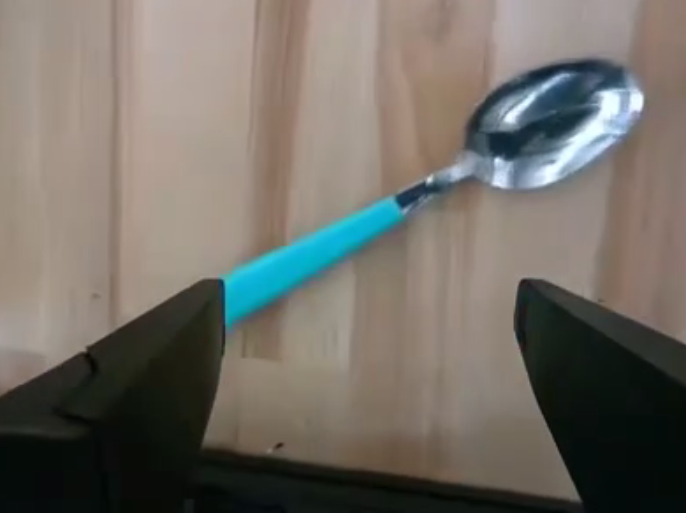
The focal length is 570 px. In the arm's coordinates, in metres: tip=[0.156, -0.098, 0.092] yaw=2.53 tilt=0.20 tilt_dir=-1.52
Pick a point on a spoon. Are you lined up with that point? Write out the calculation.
Spoon: at (553, 118)
Spot straight below the gripper: (385, 204)
Gap right in the picture ≈ 0.055 m
Gap up in the picture ≈ 0.031 m
Picture right, in the arm's axes = (cos(yaw), sin(yaw)) = (cos(2.53), sin(2.53)) = (-0.819, 0.574)
Picture up, in the arm's axes = (-sin(yaw), cos(yaw)) = (-0.574, -0.819)
Move = gap right * picture right + gap up * picture up = 0.055 * (-0.819, 0.574) + 0.031 * (-0.574, -0.819) = (-0.063, 0.006) m
Target = tip + move = (0.156, -0.098) + (-0.063, 0.006) = (0.093, -0.092) m
Length of the move = sqrt((-0.063)^2 + 0.006^2) = 0.063 m
Lined up (within 0.02 m)? 0.063 >= 0.02, so no
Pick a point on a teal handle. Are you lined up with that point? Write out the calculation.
Teal handle: at (264, 278)
Spot straight below the gripper: (385, 204)
Gap right in the picture ≈ -0.044 m
Gap up in the picture ≈ -0.028 m
Picture right, in the arm's axes = (cos(yaw), sin(yaw)) = (cos(2.53), sin(2.53)) = (-0.819, 0.574)
Picture up, in the arm's axes = (-sin(yaw), cos(yaw)) = (-0.574, -0.819)
Move = gap right * picture right + gap up * picture up = -0.044 * (-0.819, 0.574) + (-0.028) * (-0.574, -0.819) = (0.052, -0.002) m
Target = tip + move = (0.156, -0.098) + (0.052, -0.002) = (0.208, -0.100) m
Length of the move = sqrt(0.052^2 + (-0.002)^2) = 0.052 m
Lined up (within 0.02 m)? 0.052 >= 0.02, so no
